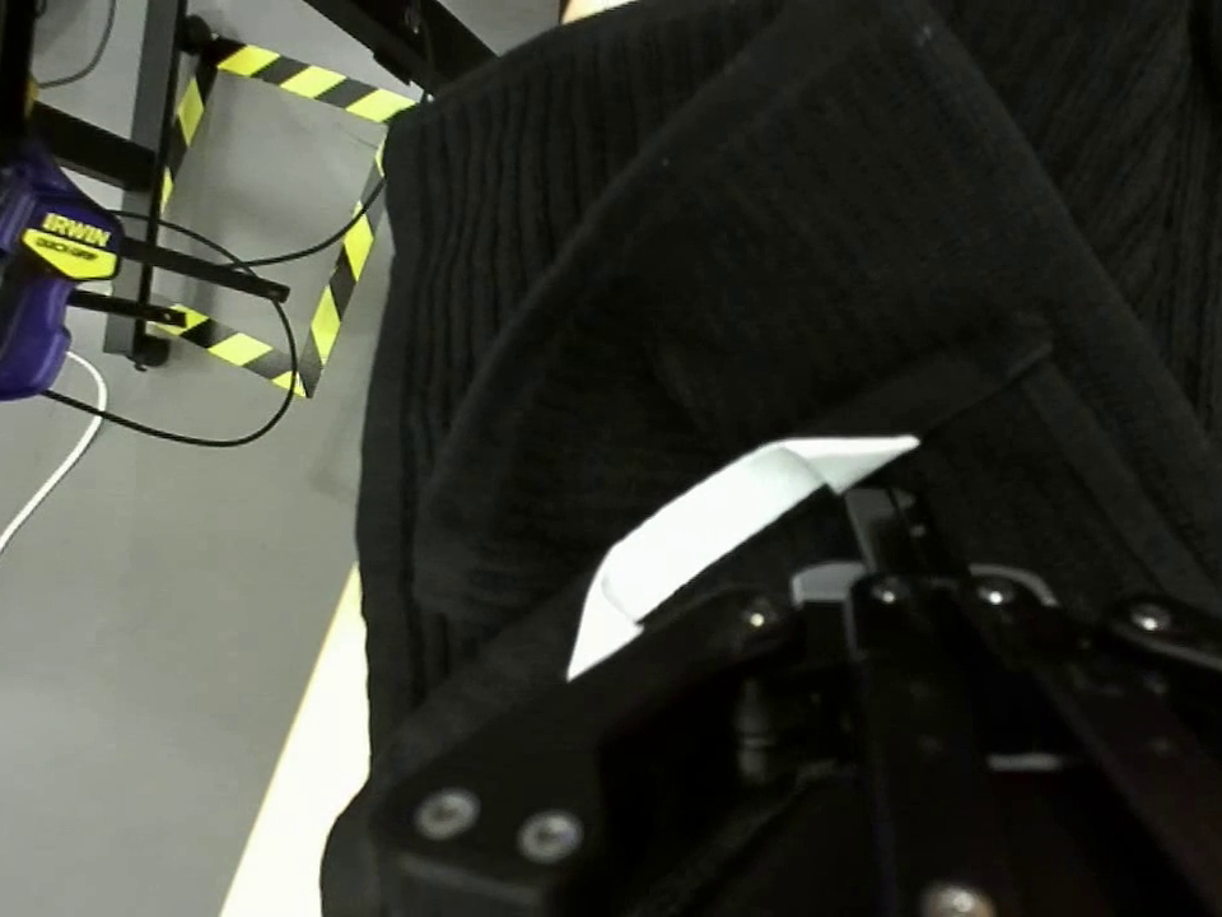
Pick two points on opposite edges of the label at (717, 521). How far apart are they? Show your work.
Physical size ~ 1.4 cm
Opposite edges: (693, 486), (736, 549)
Size in pixels = sqrt((736 - 693)**2 + (549 - 486)**2) = 76 px
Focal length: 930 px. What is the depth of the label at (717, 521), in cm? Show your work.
Distance from the camera = focal length * physical size / size in pixels = 930 * 1.4 / 76 = 17.1 cm
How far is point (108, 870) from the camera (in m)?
1.535
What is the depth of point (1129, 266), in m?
0.177
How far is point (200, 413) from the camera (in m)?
1.519
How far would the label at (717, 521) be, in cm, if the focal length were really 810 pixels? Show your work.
Distance from the camera = focal length * physical size / size in pixels = 810 * 1.4 / 76 = 14.9 cm
